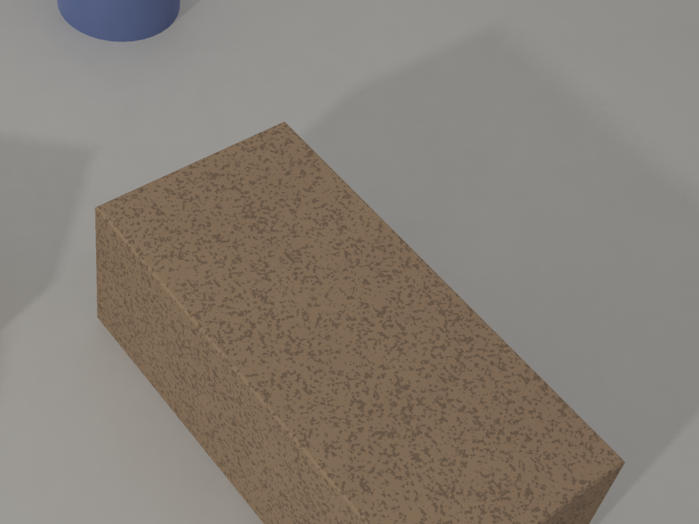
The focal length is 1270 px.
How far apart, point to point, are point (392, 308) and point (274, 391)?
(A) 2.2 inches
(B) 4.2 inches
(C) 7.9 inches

A

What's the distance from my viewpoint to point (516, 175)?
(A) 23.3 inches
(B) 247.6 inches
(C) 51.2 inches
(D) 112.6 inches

A

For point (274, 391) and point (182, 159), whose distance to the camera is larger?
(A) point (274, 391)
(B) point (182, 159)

B

